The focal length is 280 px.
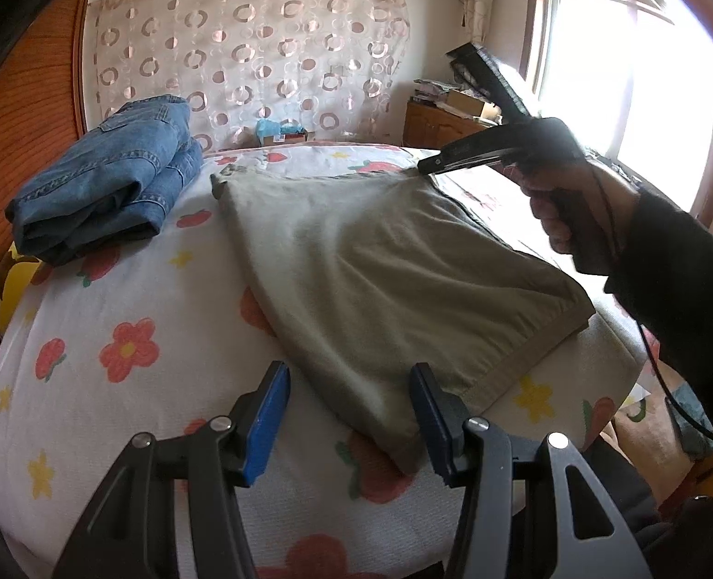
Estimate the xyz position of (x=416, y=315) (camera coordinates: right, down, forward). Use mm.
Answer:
(33, 14, 153)

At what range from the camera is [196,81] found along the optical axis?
49.00 inches

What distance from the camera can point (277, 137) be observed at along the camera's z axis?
1.636 metres

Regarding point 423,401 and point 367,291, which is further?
point 367,291

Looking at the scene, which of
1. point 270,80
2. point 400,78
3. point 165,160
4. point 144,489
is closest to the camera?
point 144,489

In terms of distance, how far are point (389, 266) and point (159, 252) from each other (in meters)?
0.175

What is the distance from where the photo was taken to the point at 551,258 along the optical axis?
24.3 centimetres

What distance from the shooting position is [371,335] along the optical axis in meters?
0.139

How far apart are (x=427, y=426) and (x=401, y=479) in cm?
3.0

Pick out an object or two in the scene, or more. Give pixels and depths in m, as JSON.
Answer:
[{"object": "small box", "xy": [287, 138], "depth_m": 1.651}]

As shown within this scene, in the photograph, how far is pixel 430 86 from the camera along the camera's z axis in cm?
167.0

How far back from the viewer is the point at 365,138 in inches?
77.41

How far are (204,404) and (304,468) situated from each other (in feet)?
0.175

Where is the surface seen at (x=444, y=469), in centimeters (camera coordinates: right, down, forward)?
(2.5, 5.1, 6.6)

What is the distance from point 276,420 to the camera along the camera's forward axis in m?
0.093

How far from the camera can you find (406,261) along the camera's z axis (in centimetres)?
18.7

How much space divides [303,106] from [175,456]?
7.024 ft

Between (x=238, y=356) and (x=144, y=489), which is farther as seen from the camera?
(x=238, y=356)
